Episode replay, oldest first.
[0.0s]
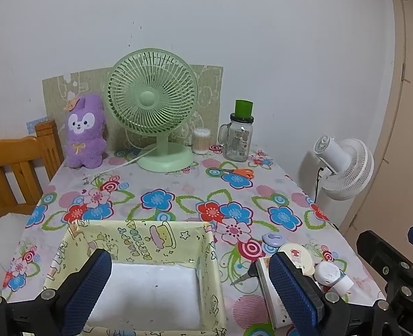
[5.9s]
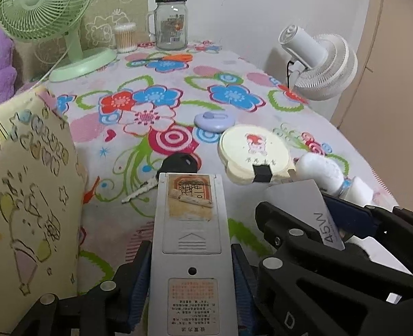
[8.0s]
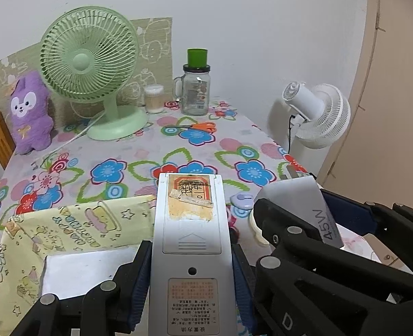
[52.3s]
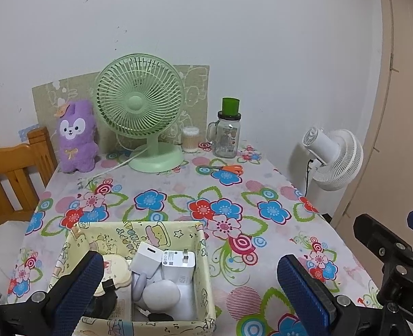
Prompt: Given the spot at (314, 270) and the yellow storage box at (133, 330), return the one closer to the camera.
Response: the yellow storage box at (133, 330)

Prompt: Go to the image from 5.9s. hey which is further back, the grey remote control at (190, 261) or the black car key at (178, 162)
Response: the black car key

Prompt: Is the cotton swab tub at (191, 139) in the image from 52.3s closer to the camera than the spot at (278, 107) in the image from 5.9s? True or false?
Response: false

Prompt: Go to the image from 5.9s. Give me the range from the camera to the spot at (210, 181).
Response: 14.1 cm

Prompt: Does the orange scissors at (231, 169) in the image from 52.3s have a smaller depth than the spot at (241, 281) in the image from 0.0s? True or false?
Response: false

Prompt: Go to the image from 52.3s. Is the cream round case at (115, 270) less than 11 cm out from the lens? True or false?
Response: false

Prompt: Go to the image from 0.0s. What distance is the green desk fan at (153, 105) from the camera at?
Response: 44.0 cm

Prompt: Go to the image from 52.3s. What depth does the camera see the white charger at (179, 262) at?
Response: 26.7 cm

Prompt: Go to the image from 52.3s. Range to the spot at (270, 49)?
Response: 68.2 cm

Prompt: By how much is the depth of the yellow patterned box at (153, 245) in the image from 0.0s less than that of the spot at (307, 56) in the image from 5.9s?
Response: 29.5 cm

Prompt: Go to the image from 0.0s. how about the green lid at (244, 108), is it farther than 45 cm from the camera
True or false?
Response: true

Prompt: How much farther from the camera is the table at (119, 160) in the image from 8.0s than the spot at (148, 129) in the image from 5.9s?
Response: 19.0 cm

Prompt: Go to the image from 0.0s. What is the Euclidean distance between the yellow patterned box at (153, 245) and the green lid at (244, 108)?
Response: 46.6 cm

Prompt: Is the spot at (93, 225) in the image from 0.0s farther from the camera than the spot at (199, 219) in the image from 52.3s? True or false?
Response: false

